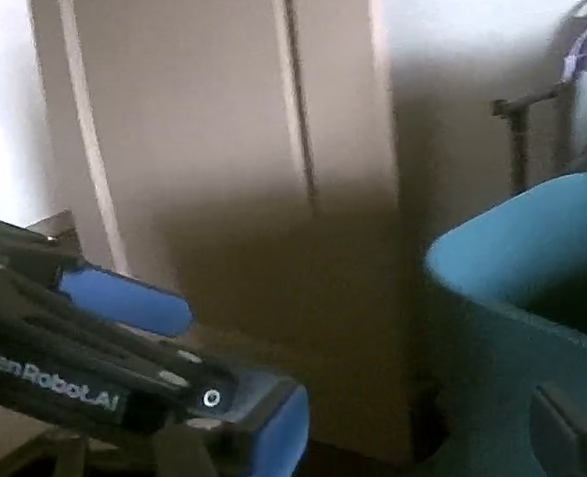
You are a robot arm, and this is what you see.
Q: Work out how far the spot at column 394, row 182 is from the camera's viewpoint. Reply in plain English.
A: From the viewpoint of this photo, the spot at column 394, row 182 is 871 mm away.
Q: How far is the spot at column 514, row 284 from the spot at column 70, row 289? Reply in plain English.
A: The straight-line distance between the spot at column 514, row 284 and the spot at column 70, row 289 is 337 mm.
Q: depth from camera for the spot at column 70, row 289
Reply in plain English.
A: From the lens, the spot at column 70, row 289 is about 229 mm away.
